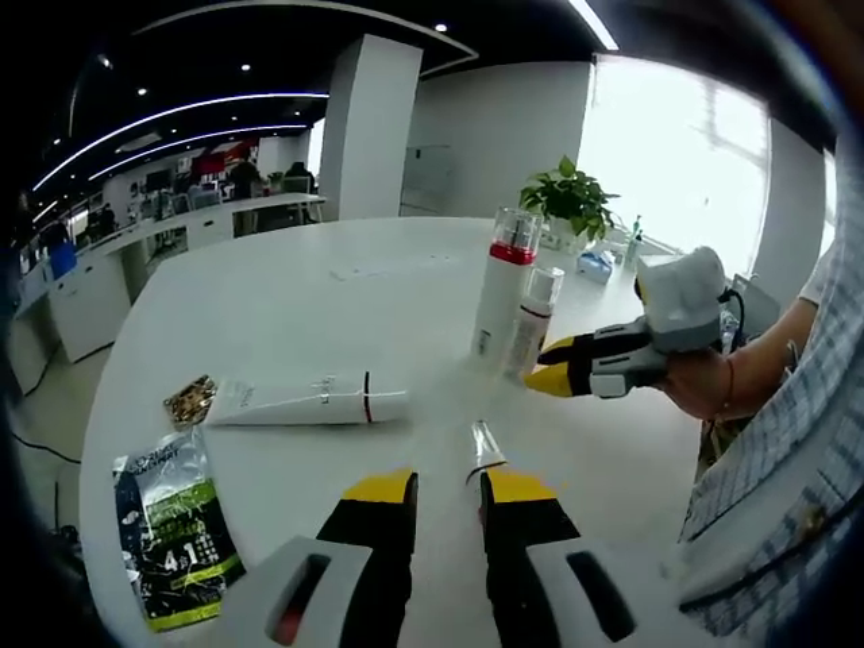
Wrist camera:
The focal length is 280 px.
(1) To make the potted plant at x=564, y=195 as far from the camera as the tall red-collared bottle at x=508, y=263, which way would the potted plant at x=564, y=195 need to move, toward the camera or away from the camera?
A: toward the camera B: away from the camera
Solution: A
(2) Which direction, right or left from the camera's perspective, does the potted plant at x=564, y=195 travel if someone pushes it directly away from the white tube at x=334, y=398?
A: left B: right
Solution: B
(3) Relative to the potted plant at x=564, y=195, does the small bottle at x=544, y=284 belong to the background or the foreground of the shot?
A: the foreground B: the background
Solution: A
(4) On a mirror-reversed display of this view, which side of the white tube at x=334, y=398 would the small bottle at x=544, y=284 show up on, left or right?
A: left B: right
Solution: A
